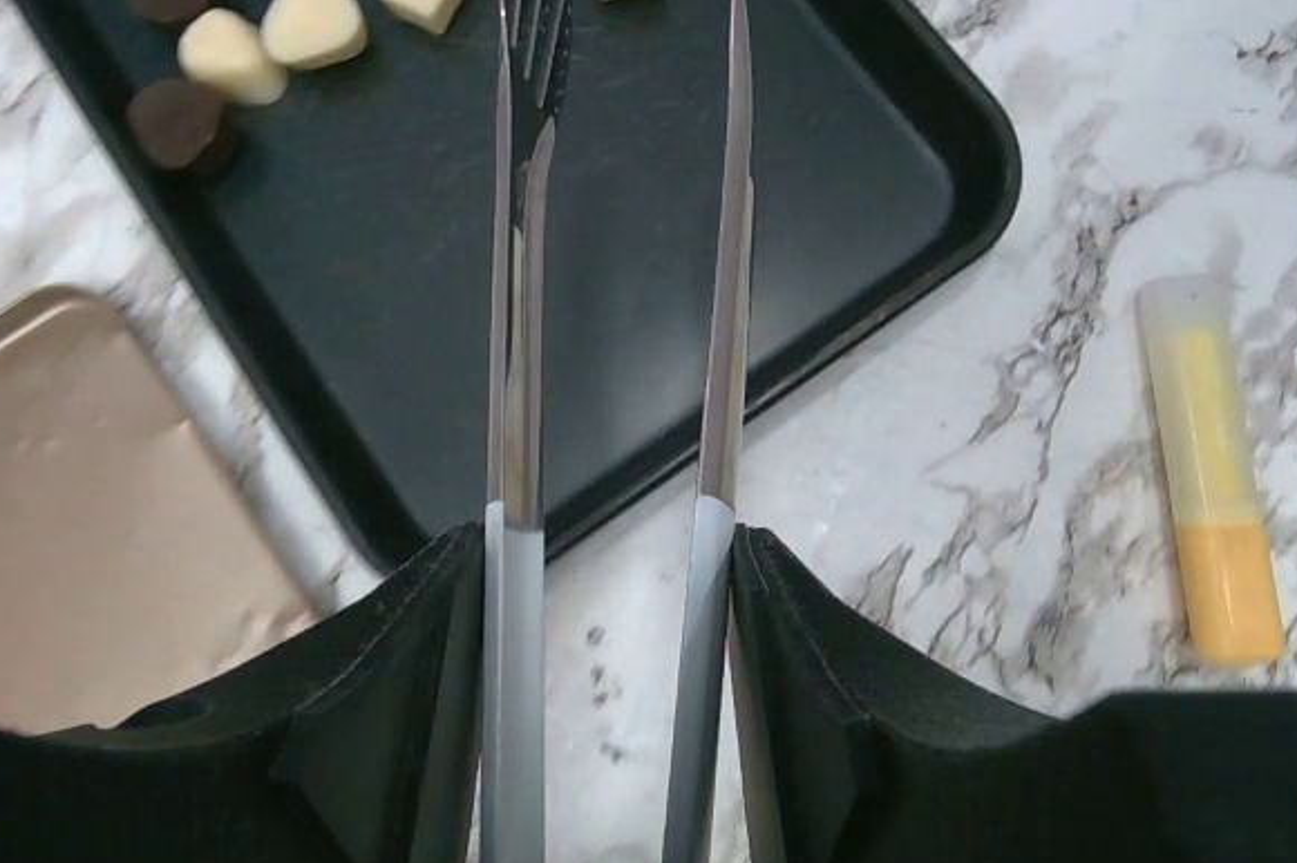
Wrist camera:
To tow the yellow tube further from the centre of the photo, which side of it should the rope be tied to, right or left?
Answer: right
If an object sitting exactly at the photo's centre swapped places with the yellow tube, which way would that object move, right or left?
Answer: right
